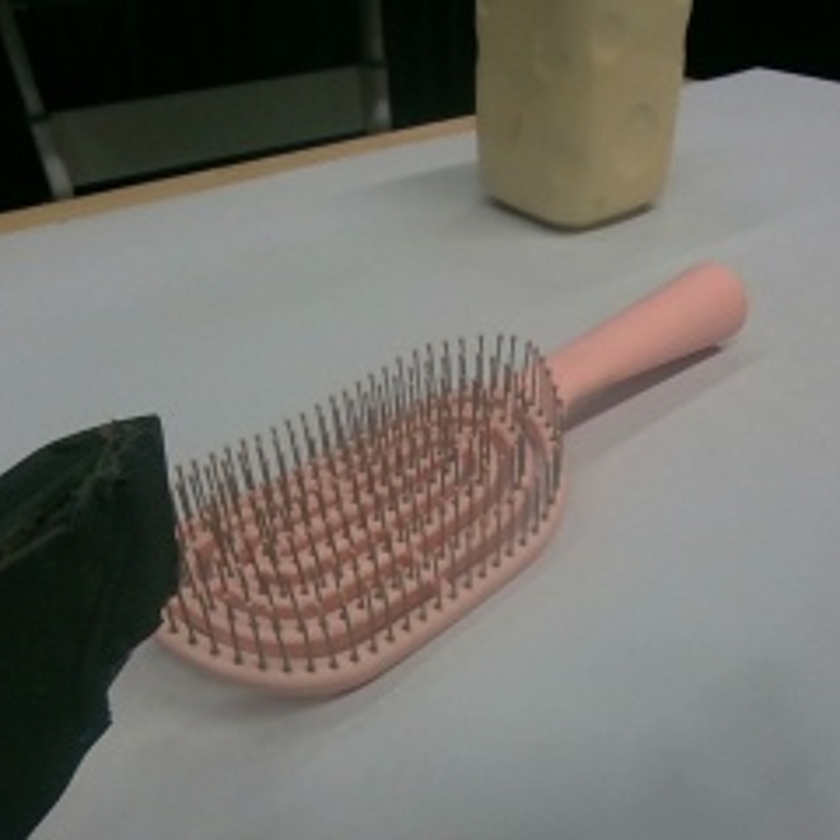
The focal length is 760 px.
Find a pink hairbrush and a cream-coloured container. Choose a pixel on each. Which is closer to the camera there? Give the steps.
Pink hairbrush: pixel (358, 519), depth ≈ 19.1 cm
Cream-coloured container: pixel (582, 57), depth ≈ 33.0 cm
Depths: 19.1 < 33.0
Closer: pink hairbrush
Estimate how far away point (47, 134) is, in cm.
151.0
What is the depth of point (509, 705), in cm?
16.8
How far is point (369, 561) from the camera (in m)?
0.181
